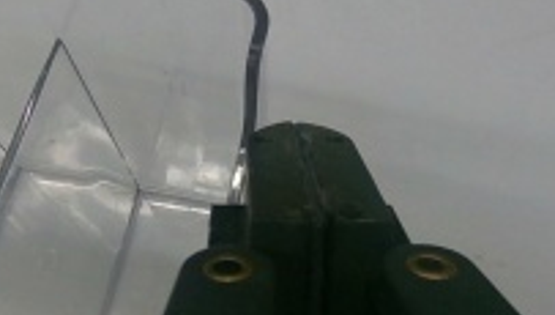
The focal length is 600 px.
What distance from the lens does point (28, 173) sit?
19.3cm

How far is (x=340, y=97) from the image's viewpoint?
20.5cm

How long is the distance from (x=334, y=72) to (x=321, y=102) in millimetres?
13

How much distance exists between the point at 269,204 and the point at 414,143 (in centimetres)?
12.5

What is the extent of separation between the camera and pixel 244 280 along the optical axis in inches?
2.75

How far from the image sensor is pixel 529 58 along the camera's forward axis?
212 millimetres

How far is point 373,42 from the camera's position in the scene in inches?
8.48

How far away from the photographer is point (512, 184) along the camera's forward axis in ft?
0.630

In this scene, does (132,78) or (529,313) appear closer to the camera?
(529,313)

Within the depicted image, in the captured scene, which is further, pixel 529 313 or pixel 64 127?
pixel 64 127

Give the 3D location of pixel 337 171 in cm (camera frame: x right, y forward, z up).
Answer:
(0.9, 9.2, -0.2)

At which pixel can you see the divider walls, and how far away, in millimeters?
(1, 168), 194 millimeters

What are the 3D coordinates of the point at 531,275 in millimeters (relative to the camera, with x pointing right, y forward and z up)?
(74, 180, -34)

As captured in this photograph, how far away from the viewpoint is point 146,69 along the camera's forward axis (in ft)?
0.692

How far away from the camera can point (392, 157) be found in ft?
0.643

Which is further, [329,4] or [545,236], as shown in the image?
[329,4]

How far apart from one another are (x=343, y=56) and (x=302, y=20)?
2.1 centimetres

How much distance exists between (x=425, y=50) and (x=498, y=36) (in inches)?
1.07
